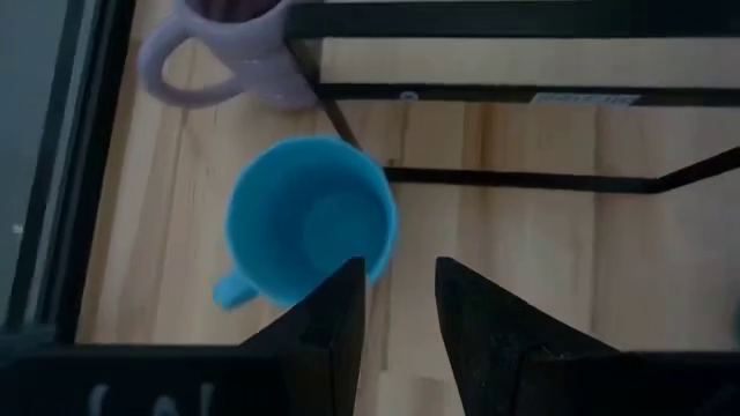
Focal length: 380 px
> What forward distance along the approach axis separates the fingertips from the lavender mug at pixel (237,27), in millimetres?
Roughly 122 mm
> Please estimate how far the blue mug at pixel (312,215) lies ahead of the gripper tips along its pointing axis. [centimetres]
Roughly 14.9 cm
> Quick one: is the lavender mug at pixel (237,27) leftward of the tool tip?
Yes
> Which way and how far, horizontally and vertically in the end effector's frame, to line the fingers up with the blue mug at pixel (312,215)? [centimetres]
5.2 cm left, 3.7 cm down
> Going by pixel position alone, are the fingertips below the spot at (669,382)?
No
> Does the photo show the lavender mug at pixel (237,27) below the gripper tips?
No
